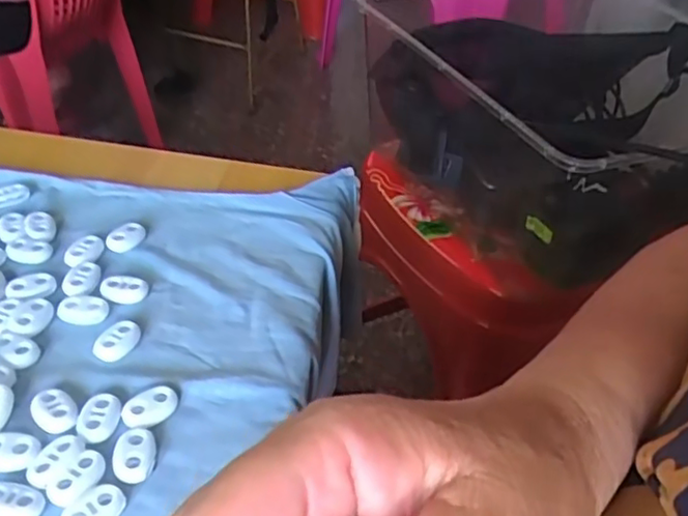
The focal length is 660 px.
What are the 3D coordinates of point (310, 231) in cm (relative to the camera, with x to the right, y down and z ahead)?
(-1.9, -1.5, 37.2)

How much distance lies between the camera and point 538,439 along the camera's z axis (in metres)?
0.165

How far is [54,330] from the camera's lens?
0.996 feet

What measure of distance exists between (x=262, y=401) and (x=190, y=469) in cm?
4.1

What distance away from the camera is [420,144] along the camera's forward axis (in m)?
0.607

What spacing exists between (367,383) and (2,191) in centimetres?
71.8

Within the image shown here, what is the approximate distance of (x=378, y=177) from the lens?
2.096 ft

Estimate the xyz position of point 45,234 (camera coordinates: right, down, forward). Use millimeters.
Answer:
(-157, -12, 348)

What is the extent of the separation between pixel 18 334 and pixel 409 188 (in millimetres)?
395

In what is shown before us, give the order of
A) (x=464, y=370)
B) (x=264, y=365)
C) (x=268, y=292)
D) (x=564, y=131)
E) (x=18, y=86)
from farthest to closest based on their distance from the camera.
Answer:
(x=18, y=86) > (x=564, y=131) > (x=464, y=370) > (x=268, y=292) > (x=264, y=365)

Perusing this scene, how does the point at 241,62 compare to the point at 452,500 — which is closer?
the point at 452,500

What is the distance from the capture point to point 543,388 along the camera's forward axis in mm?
195

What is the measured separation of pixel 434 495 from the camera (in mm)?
144

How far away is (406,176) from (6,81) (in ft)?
2.548

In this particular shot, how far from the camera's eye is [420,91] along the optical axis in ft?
2.003

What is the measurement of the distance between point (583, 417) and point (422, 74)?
46.7 cm

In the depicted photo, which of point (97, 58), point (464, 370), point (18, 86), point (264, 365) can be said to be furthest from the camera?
point (97, 58)

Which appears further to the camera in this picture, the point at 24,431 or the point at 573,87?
the point at 573,87

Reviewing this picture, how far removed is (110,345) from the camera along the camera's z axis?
0.294 metres

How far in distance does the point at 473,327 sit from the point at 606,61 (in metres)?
0.293

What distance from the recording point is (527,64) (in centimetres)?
62.2

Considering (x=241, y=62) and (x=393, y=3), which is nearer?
(x=393, y=3)

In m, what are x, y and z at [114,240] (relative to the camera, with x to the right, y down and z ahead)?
(-0.121, -0.009, 0.348)
